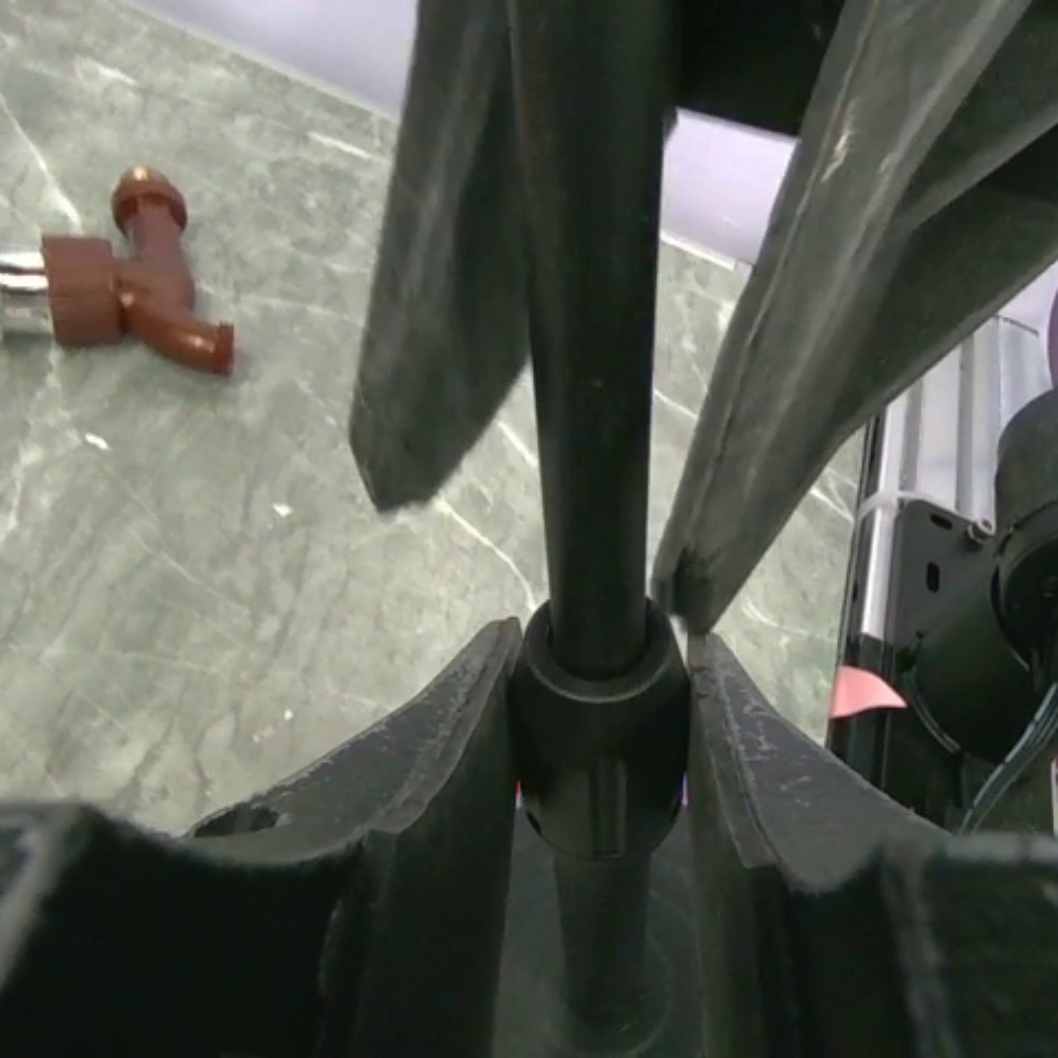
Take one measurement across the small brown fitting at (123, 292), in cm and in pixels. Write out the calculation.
Actual span: about 5.3 cm
Edges: (48, 322), (188, 268)
Span in pixels = sqrt((188 - 48)^2 + (322 - 268)^2) = 150 px
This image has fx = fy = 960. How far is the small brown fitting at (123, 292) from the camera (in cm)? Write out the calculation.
Depth = focal length * actual span / span in pixels = 960 * 5.3 / 150 = 33.9 cm
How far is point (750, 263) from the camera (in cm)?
55.7
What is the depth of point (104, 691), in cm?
27.8
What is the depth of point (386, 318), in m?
0.09
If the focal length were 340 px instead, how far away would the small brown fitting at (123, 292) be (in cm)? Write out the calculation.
Depth = focal length * actual span / span in pixels = 340 * 5.3 / 150 = 12.0 cm
